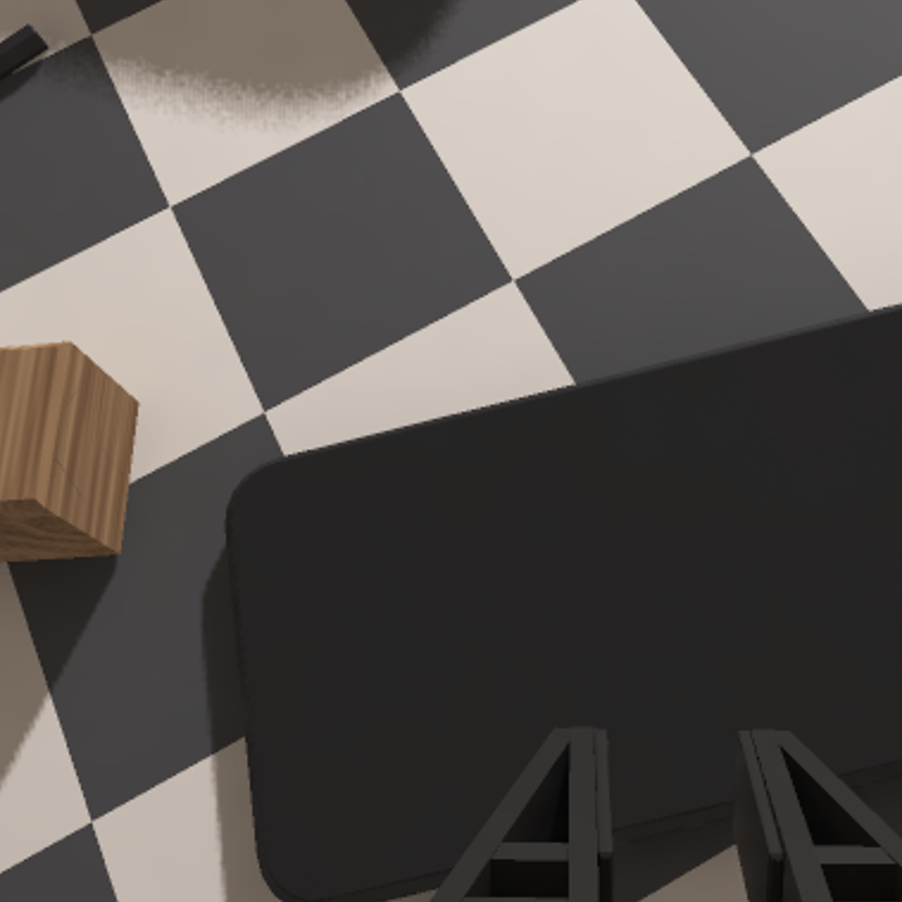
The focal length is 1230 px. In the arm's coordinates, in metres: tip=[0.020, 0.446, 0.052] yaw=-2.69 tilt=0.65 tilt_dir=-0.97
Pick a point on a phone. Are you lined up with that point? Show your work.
Phone: at (715, 581)
Going straight down, the gripper lands at: (691, 835)
Offset right in the picture ≈ 0.005 m
Offset up in the picture ≈ 0.039 m
Picture right, in the arm's axes = (cos(yaw), sin(yaw)) = (cos(-2.69), sin(-2.69)) = (-0.900, -0.436)
Picture up, in the arm's axes = (-sin(yaw), cos(yaw)) = (0.436, -0.900)
Move = offset right × picture right + offset up × picture up = 0.005 × (-0.900, -0.436) + 0.039 × (0.436, -0.900) = (0.013, -0.037) m
Target = tip + move = (0.020, 0.446) + (0.013, -0.037) = (0.033, 0.409) m
Distance to move = √(0.013² + (-0.037)²) = 0.039 m
Lined up (within 0.02 m)? 0.039 ≥ 0.02, so no
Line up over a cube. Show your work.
Cube: at (8, 455)
Going straight down, the gripper lands at: (691, 835)
Offset right in the picture ≈ -0.112 m
Offset up in the picture ≈ 0.056 m
Picture right, in the arm's axes = (cos(yaw), sin(yaw)) = (cos(-2.69), sin(-2.69)) = (-0.900, -0.436)
Picture up, in the arm's axes = (-sin(yaw), cos(yaw)) = (0.436, -0.900)
Move = offset right × picture right + offset up × picture up = -0.112 × (-0.900, -0.436) + 0.056 × (0.436, -0.900) = (0.125, -0.002) m
Target = tip + move = (0.020, 0.446) + (0.125, -0.002) = (0.145, 0.444) m
Distance to move = √(0.125² + (-0.002)²) = 0.125 m
Lined up to begin with (within 0.02 m)? 0.125 ≥ 0.02, so no
